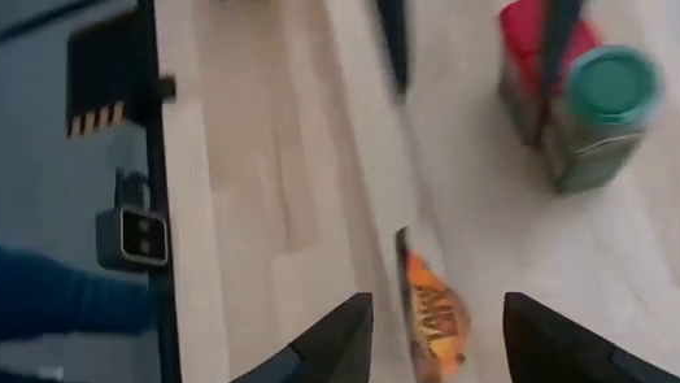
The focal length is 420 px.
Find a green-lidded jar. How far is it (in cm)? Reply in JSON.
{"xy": [605, 109], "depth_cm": 20.4}
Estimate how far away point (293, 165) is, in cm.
35.9
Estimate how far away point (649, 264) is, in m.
0.280
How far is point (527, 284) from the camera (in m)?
0.295
